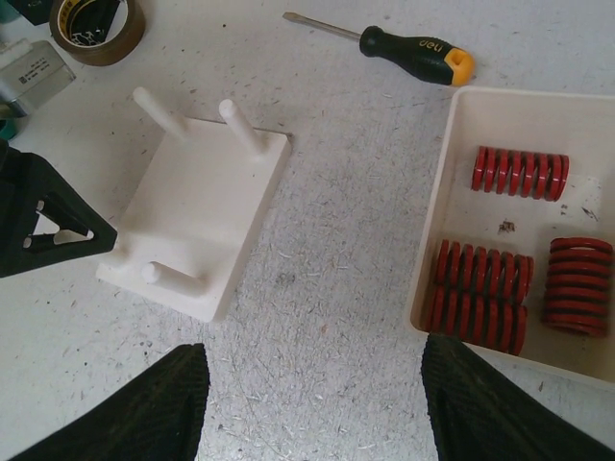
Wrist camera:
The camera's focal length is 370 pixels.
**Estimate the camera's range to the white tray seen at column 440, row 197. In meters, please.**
I'd say 0.213 m.

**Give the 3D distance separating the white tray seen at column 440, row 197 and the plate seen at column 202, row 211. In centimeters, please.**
Around 18.2 cm.

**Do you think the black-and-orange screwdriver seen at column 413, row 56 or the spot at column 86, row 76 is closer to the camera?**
The black-and-orange screwdriver seen at column 413, row 56 is nearer the lens.

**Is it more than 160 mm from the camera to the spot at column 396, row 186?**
yes

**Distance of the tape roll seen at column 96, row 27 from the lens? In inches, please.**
About 16.7 in.

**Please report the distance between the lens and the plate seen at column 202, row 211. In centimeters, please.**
I'd estimate 29.9 cm.

